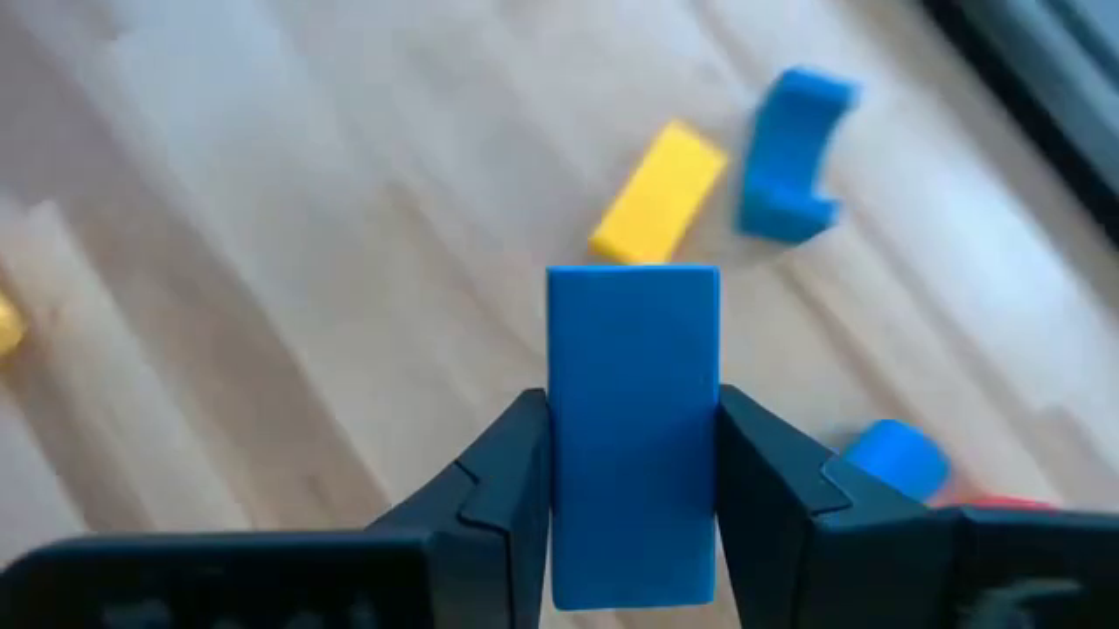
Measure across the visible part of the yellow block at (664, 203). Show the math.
True span: about 2.8 cm
Endpoints: (629, 180), (689, 219)
Apparent span = sqrt((689 - 629)^2 + (219 - 180)^2) = 72 px
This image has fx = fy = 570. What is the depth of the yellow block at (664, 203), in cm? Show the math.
Distance from the camera = focal length * true span / apparent span = 570 * 2.8 / 72 = 22.2 cm
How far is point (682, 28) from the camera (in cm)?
25.6
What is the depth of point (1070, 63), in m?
0.26
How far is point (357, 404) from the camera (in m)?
0.21
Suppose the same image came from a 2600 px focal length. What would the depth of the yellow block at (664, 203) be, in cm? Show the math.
Distance from the camera = focal length * true span / apparent span = 2600 * 2.8 / 72 = 101.1 cm
